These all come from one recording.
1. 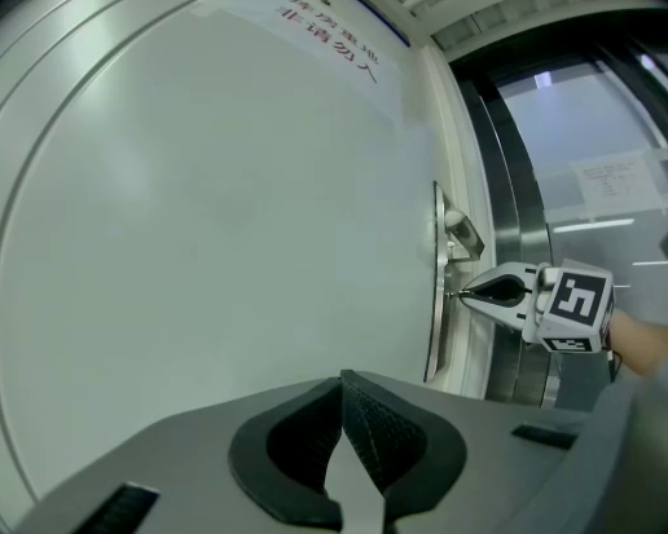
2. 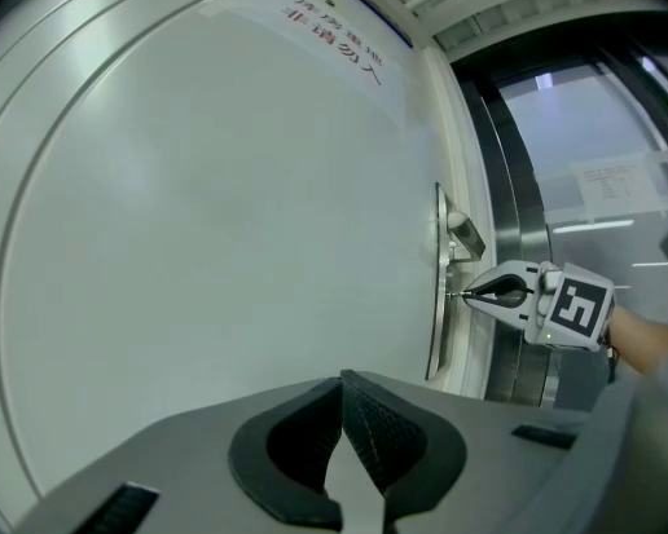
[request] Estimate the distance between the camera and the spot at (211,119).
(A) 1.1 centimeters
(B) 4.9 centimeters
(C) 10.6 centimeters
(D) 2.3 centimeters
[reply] C
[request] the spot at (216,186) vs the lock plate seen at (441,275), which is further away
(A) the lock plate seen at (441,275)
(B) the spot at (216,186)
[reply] A
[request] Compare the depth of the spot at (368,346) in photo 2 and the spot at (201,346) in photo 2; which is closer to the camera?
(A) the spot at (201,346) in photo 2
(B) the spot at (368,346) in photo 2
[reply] A
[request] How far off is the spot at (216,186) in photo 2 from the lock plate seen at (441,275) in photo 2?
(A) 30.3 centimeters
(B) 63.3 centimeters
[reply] A
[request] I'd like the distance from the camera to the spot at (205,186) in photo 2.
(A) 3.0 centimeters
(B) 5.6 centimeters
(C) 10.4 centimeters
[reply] C
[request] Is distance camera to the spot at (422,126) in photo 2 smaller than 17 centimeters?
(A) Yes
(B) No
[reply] B
